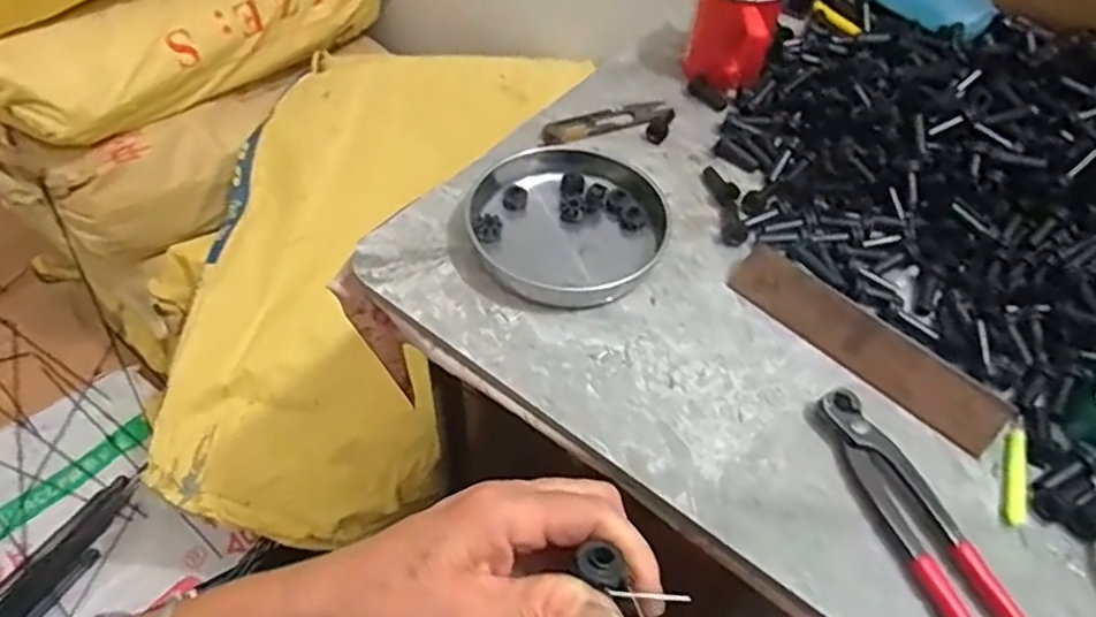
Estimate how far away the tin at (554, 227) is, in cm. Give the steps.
Opposite edges: (466, 224), (669, 224)
Actual span: about 14.6 cm
Span in the image = 669 - 466 = 203 px
Focal length: about 710 px
Distance from the camera = focal length * actual span / span in the image = 710 * 14.6 / 203 = 51.1 cm
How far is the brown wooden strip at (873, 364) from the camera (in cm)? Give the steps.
Opposite edges: (739, 262), (998, 435)
Actual span: about 19.8 cm
Span in the image = sqrt((998 - 739)^2 + (435 - 262)^2) = 311 px
Distance from the camera = focal length * actual span / span in the image = 710 * 19.8 / 311 = 45.2 cm
